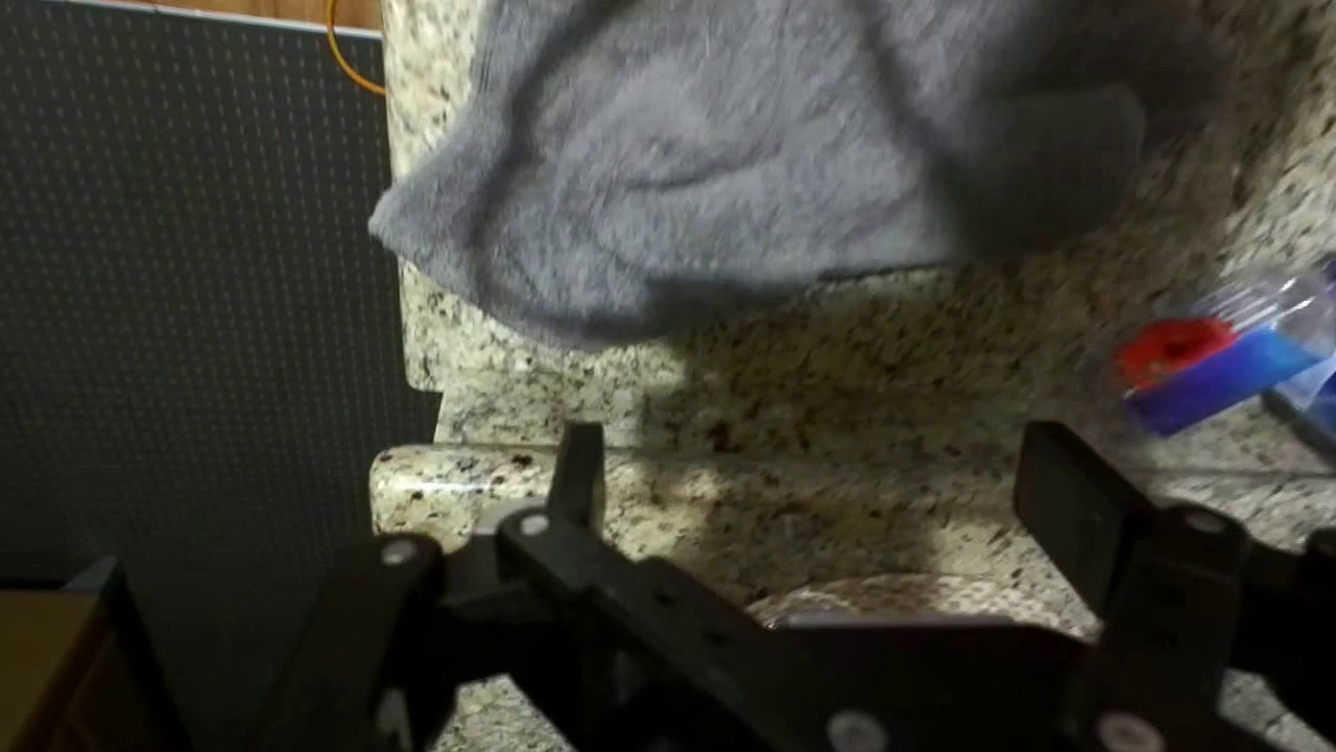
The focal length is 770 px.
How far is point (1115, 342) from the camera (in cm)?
54.1
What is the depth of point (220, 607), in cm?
185.8
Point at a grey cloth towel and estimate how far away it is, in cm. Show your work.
Position in the image: (712, 153)
Edge pixels: (411, 174), (1132, 174)
Apparent span = 1132 − 411 = 721 px
Actual span ≈ 41.7 cm
Depth = focal length × actual span / apparent span = 770 × 41.7 / 721 = 44.5 cm
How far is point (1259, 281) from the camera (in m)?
0.522
